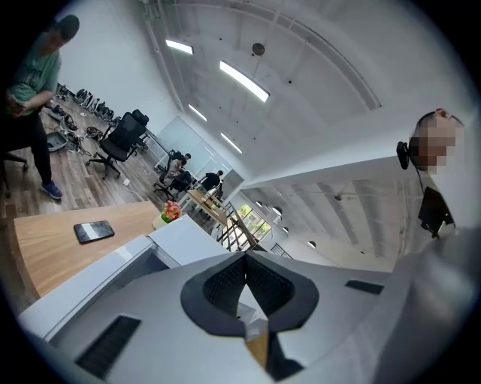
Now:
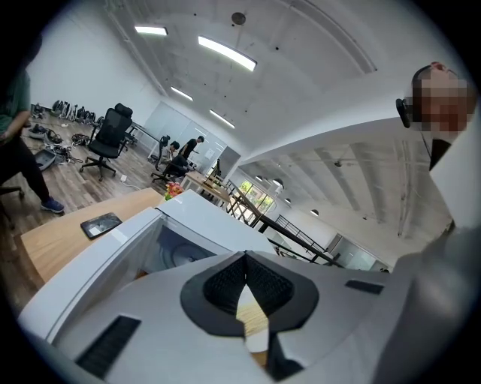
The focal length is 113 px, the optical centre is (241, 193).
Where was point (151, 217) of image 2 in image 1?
[142, 246]
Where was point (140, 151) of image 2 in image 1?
[148, 159]
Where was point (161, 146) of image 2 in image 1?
[170, 160]
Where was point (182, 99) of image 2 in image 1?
[197, 118]
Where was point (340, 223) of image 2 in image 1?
[337, 257]
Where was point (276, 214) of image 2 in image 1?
[273, 242]
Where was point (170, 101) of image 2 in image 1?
[185, 117]
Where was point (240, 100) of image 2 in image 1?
[251, 127]
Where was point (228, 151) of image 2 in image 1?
[233, 173]
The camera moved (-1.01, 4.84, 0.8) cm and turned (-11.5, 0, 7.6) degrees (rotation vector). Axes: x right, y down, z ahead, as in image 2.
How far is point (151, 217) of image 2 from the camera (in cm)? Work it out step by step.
Match in image 1: (142, 246)
Lens distortion: too large to triangulate
Depth: about 18.1 cm
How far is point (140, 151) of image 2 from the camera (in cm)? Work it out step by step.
Match in image 1: (148, 159)
Lens distortion: too large to triangulate
Depth: about 317.9 cm
